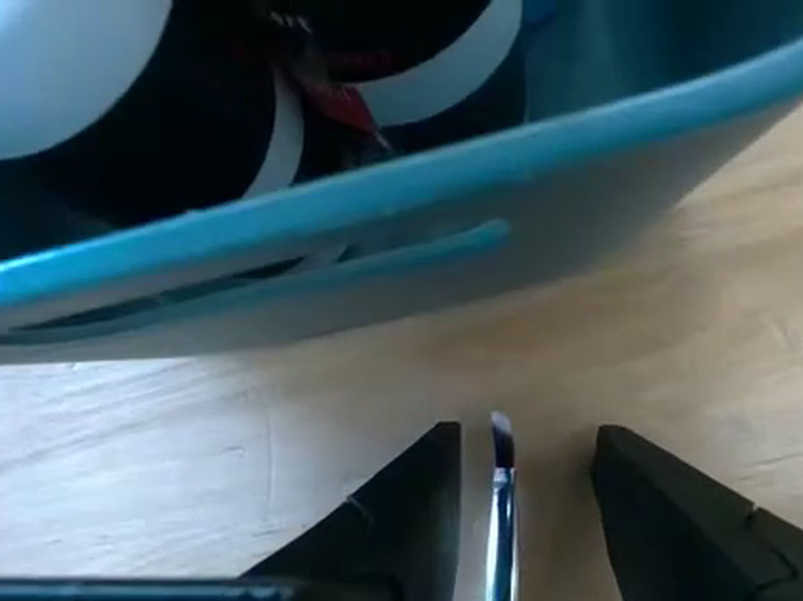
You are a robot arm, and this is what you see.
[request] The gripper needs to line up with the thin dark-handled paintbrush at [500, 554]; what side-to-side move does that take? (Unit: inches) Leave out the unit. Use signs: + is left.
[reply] 0.2
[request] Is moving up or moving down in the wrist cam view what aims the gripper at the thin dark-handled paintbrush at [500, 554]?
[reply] down
